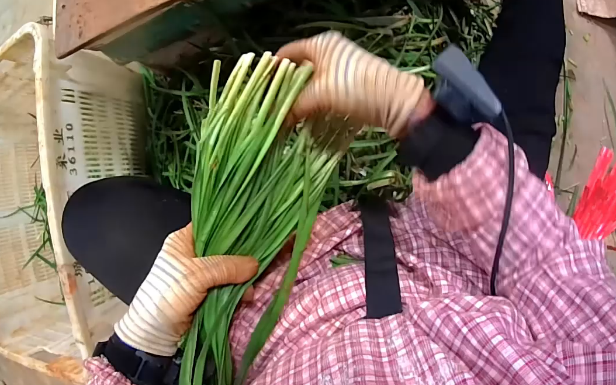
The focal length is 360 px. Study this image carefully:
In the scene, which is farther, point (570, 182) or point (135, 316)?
point (570, 182)

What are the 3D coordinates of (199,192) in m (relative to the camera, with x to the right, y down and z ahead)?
(-0.095, -0.001, 0.306)

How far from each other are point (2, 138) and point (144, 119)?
18.09 inches

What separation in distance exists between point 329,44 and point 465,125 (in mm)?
136

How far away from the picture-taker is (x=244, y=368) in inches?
14.48

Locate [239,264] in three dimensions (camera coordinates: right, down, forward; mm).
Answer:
(-62, 65, 315)

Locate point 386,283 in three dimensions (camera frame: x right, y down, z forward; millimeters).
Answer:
(72, 84, 318)

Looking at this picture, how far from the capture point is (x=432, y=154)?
0.29 meters

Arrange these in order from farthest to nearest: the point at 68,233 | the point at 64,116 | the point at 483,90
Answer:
1. the point at 64,116
2. the point at 68,233
3. the point at 483,90

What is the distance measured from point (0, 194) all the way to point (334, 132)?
2.974 feet

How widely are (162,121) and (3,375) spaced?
1.84 meters

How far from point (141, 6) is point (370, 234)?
0.38 metres

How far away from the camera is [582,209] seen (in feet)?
1.84

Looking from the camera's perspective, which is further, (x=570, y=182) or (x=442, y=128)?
(x=570, y=182)

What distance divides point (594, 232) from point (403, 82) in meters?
0.61

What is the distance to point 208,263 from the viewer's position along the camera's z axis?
0.30 metres

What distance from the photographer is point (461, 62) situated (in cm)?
25.7

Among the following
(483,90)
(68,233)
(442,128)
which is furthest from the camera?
(68,233)

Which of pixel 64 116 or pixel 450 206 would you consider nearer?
pixel 450 206

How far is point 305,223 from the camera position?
1.116ft

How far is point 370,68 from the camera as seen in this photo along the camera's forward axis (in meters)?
0.28

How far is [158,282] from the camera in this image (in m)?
0.28

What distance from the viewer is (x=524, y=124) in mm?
444
